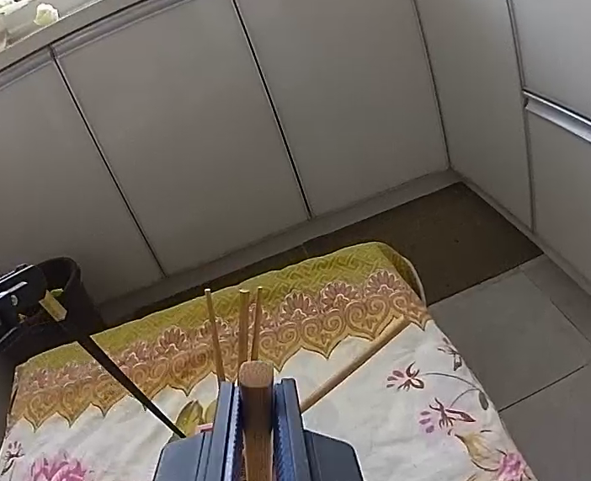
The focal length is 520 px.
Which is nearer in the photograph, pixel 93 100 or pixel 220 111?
pixel 93 100

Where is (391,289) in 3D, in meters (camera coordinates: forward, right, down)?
(0.686, 0.129, 0.064)

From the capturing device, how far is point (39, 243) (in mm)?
1178

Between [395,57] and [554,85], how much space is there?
493 mm

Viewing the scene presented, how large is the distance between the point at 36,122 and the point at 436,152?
99.8cm

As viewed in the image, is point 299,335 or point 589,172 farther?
point 589,172

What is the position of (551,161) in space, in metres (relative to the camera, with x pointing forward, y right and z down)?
(0.869, 0.472, -0.150)

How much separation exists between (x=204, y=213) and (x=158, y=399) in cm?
68.5

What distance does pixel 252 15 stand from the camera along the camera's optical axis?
105.9 cm

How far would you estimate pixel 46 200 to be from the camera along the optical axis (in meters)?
1.136

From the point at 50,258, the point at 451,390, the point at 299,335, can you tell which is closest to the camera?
the point at 451,390

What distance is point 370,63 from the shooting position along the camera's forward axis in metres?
1.175

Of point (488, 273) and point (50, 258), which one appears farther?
point (50, 258)

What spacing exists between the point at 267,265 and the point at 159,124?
462 mm

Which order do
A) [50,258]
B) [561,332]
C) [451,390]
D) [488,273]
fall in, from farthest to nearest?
1. [50,258]
2. [488,273]
3. [561,332]
4. [451,390]

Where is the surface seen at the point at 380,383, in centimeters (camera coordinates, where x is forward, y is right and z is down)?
(56.6, 9.8, 16.0)

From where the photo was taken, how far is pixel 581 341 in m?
0.877

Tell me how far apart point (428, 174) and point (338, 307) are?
2.618 feet

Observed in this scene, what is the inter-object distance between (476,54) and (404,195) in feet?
1.619

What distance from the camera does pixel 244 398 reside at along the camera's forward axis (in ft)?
0.377

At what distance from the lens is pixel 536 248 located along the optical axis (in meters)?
1.130

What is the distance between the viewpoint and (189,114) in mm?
1132

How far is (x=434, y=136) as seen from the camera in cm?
131.4
